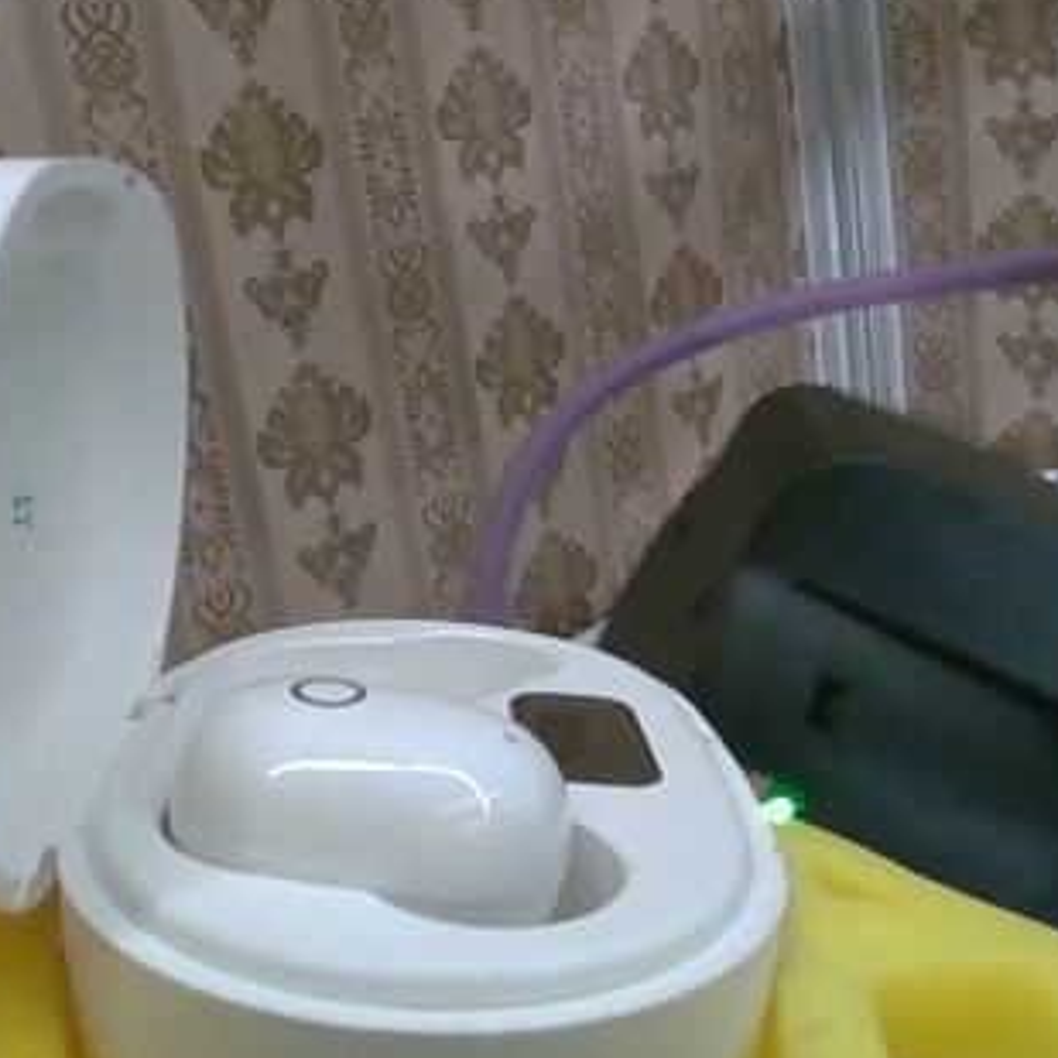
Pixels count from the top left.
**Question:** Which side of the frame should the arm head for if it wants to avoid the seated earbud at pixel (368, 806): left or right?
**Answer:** right

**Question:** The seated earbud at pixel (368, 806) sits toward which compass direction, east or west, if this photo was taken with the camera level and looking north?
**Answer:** west

